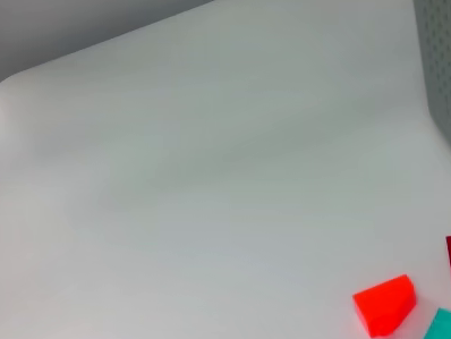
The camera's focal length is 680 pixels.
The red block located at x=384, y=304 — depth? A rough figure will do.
0.36 metres
